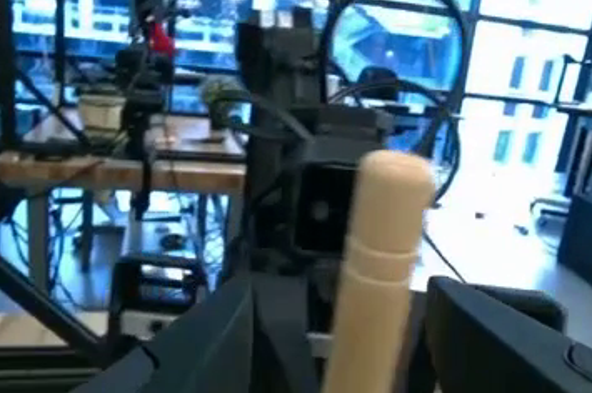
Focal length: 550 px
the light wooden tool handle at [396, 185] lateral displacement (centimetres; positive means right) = +0.9
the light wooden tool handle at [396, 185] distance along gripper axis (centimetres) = 0.9
